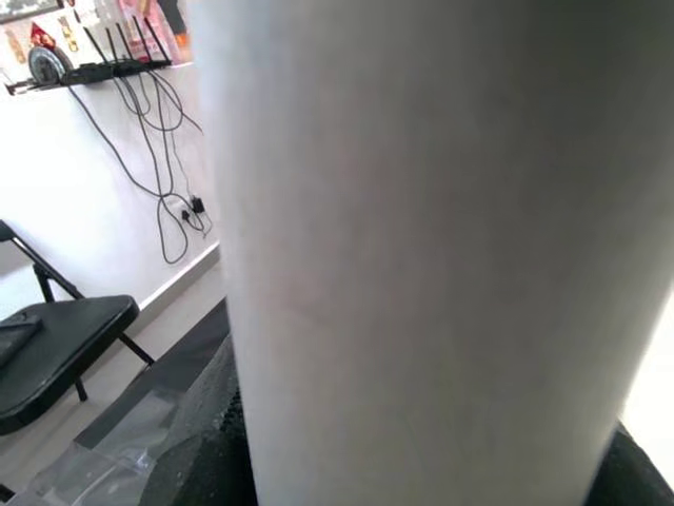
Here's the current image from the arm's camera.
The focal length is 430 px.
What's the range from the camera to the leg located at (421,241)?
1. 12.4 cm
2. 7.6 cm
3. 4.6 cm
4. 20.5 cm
3.
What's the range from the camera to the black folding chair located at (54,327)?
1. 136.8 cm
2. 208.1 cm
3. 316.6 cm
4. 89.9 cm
4.
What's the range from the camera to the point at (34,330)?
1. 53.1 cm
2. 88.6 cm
2.
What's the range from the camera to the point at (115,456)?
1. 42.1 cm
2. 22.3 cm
2.
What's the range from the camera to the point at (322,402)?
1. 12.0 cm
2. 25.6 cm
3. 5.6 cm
3.
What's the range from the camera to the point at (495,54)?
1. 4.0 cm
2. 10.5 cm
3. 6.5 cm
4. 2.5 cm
1.
